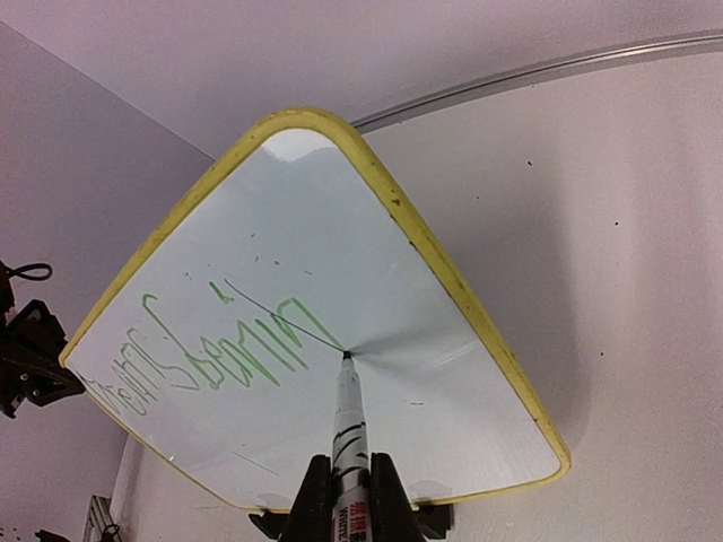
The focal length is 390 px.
Quick one: depth of pixel (136, 480)?
[1] 26 cm
[2] 52 cm
[3] 37 cm
[2] 52 cm
Is pixel (106, 131) more than 100 cm from where the picture was taken?
[1] No
[2] Yes
[1] No
From where this photo was taken, how far away is pixel (503, 71)?
[1] 73 cm
[2] 37 cm
[3] 141 cm
[2] 37 cm
Determine the distance from pixel (136, 480) to pixel (158, 394).
[1] 25 cm
[2] 94 cm
[3] 48 cm
[3] 48 cm
closest to cam between pixel (421, 44) and pixel (158, 394)?
[1] pixel (421, 44)
[2] pixel (158, 394)
[2] pixel (158, 394)
Looking at this photo, what's the depth of pixel (672, 184)?
[1] 5 cm
[2] 37 cm
[3] 10 cm
[4] 19 cm
[4] 19 cm
i need the depth for pixel (525, 189)
[1] 69 cm
[2] 18 cm
[3] 44 cm
[4] 28 cm
[4] 28 cm
